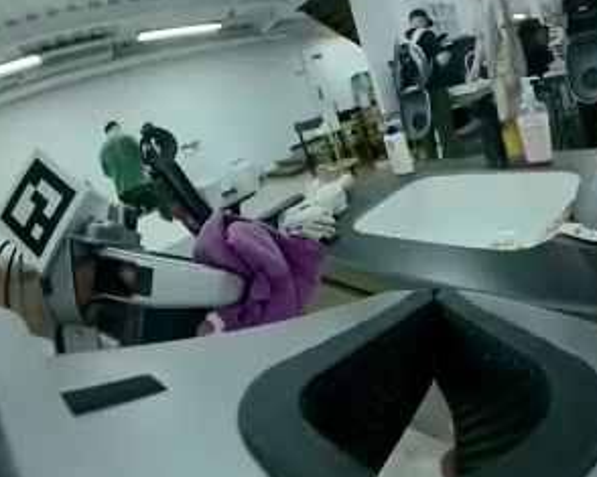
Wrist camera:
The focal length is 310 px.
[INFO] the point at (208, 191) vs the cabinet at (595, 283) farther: The point at (208, 191)
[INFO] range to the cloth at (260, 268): 0.23 m
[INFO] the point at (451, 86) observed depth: 2.31 m
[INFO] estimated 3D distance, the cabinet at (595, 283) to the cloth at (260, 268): 0.32 m
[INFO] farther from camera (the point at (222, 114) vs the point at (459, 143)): The point at (222, 114)
